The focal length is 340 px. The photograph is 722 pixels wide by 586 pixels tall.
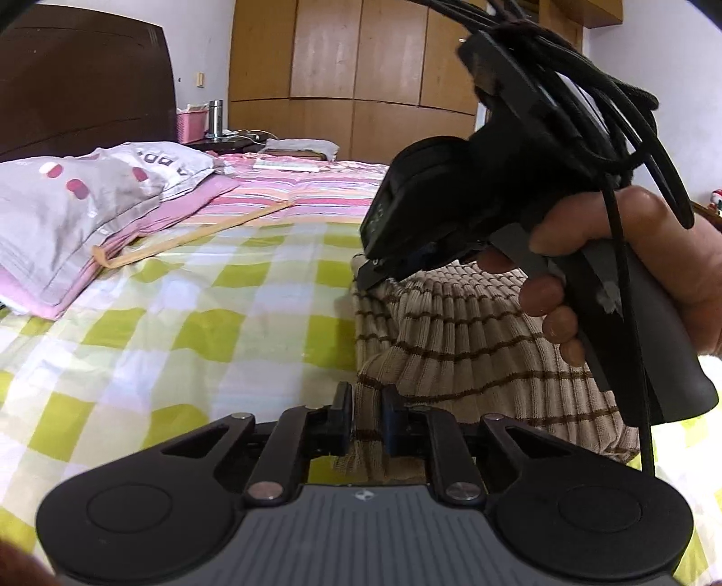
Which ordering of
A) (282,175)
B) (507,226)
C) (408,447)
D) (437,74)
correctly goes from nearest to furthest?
(408,447)
(507,226)
(282,175)
(437,74)

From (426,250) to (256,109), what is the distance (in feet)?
7.34

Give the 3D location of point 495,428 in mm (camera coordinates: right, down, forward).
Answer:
(37, 32, 85)

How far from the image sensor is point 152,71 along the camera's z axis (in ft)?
2.63

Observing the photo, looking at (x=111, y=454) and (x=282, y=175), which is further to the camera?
(x=282, y=175)

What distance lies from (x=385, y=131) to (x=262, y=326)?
211.0 centimetres

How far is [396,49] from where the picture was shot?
166.5cm

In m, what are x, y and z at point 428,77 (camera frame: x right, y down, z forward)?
(0.425, -1.542, 1.780)

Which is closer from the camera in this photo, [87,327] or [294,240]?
[87,327]

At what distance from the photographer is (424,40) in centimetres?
162.6

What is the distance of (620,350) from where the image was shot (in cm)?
10.1

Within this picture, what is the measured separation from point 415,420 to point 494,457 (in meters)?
0.03

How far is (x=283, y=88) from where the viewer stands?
1.79 meters

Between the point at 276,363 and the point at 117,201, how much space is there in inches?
15.38

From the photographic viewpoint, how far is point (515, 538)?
0.144 feet

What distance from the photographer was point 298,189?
77.5cm

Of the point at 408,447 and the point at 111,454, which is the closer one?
the point at 408,447

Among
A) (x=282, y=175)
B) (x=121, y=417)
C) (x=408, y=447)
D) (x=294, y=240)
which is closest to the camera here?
(x=408, y=447)

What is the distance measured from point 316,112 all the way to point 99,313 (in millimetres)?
2096

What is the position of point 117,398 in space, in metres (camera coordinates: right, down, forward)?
(-0.181, 0.063, 0.193)

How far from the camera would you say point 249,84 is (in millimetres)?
1758

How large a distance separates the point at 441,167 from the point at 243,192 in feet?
2.33

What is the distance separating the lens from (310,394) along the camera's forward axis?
21.7cm
